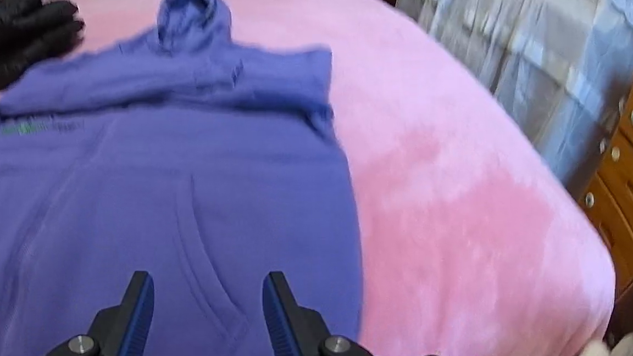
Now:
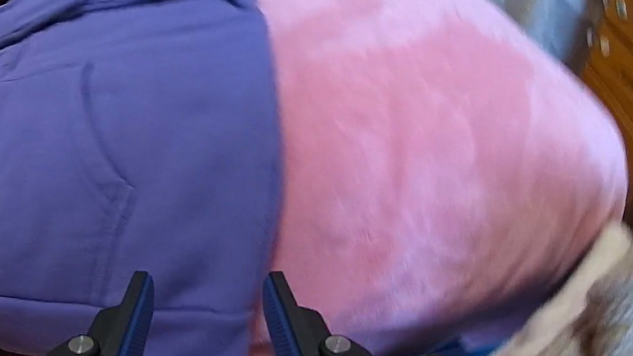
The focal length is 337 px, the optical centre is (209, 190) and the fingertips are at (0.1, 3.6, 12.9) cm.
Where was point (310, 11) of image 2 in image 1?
[380, 151]
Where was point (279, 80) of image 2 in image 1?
[360, 230]
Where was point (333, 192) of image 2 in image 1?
[395, 332]
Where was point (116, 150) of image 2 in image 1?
[231, 281]
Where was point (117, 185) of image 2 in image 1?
[232, 313]
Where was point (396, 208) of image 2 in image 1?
[435, 345]
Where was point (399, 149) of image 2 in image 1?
[445, 299]
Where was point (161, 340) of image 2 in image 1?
out of view
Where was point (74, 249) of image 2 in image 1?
out of view
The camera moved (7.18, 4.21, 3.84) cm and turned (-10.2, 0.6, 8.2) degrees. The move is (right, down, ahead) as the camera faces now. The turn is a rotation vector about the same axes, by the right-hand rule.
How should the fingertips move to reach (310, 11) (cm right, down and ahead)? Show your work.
Match in image 1: (380, 151)
Lens distortion: too large to triangulate
Depth by eye ~ 25.9 cm
Right of the camera ~ 9.0 cm
Down from the camera ~ -15.9 cm
Offset = (right, down, depth) - fingertips = (9.0, -15.9, 25.9) - (0.1, 3.6, 12.9) = (8.9, -19.5, 13.0) cm
Is that point where the fingertips would close? no
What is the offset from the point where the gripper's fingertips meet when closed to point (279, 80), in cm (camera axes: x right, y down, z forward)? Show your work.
Match in image 1: (360, 230)
Lens distortion: too large to triangulate
Depth by eye ~ 21.1 cm
Right of the camera ~ 4.7 cm
Down from the camera ~ -7.3 cm
Offset = (right, down, depth) - fingertips = (4.7, -7.3, 21.1) - (0.1, 3.6, 12.9) = (4.6, -10.9, 8.2) cm
Is that point where the fingertips would close? no
